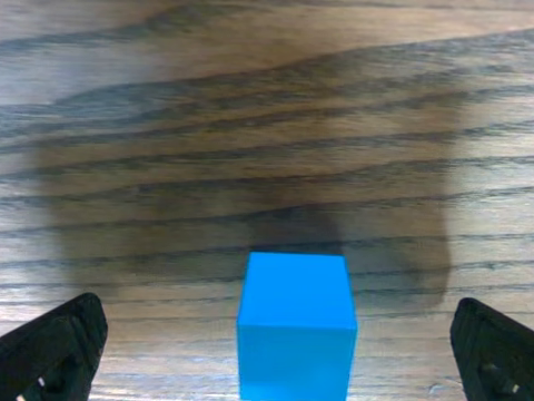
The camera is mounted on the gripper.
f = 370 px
Prompt: Lateral offset, tool tip to the blue cube at pixel column 297, row 318 in centimeters? Reply in plain English.
Response: The left/right displacement of the blue cube at pixel column 297, row 318 relative to the tool tip is 0.4cm right.

